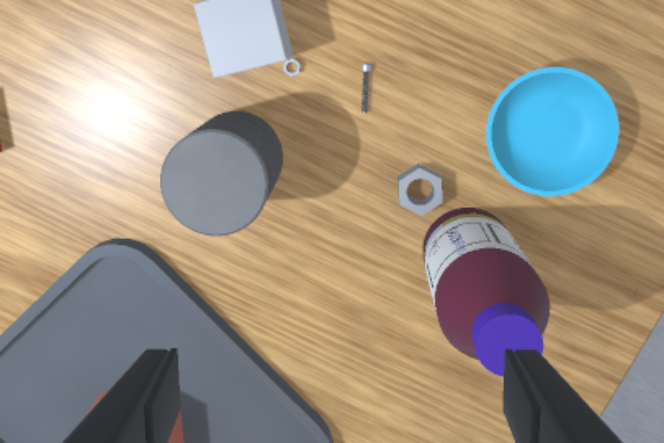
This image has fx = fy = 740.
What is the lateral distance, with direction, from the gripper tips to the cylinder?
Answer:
61 mm to the left
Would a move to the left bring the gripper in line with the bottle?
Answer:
Nope
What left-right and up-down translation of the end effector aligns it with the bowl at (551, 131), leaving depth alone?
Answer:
128 mm to the right / 4 mm up
